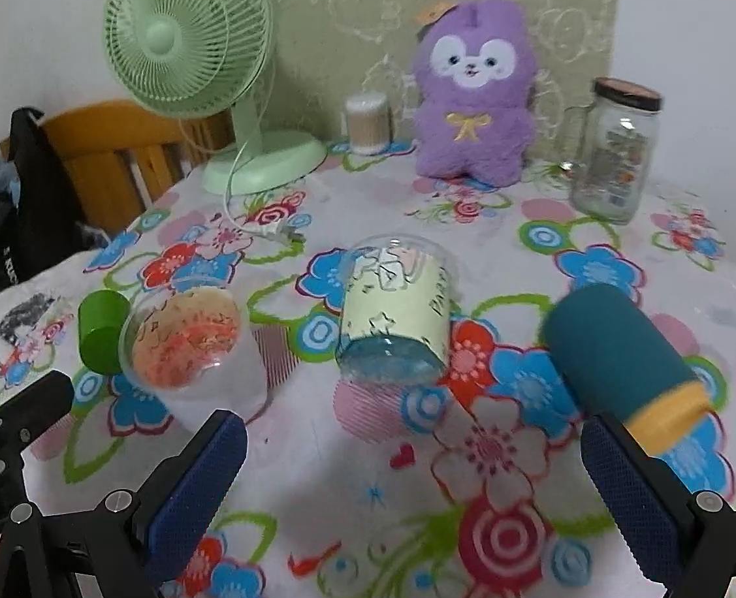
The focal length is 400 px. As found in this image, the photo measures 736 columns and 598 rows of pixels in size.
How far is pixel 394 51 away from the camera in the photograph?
1.480 ft

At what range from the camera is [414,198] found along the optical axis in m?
0.414

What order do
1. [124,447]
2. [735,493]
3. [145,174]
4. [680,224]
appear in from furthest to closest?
1. [145,174]
2. [680,224]
3. [124,447]
4. [735,493]

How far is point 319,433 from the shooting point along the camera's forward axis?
0.747ft

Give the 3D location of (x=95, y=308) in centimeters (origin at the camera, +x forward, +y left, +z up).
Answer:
(26.0, 21.2, -0.7)

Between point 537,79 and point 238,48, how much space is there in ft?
1.142

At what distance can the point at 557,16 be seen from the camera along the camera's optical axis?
34.8cm

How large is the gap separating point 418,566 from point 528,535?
0.190ft

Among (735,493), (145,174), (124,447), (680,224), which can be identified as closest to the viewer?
(735,493)

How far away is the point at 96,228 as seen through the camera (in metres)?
0.857

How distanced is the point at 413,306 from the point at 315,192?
279 mm

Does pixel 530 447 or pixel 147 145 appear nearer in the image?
pixel 530 447

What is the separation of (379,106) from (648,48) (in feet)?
1.159

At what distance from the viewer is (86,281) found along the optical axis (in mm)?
375

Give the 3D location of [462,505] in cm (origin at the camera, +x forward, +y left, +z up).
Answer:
(18.5, -4.7, -10.8)

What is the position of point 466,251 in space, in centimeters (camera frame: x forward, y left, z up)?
(33.9, -8.5, 4.1)

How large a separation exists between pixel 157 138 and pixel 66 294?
38.1 centimetres

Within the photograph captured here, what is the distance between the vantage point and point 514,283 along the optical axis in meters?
0.303

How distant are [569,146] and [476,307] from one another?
12.57 inches

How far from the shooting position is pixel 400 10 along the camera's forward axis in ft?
1.341

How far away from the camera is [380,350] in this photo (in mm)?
210

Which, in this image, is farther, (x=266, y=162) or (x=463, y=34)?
(x=266, y=162)

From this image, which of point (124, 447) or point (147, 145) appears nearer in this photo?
point (124, 447)
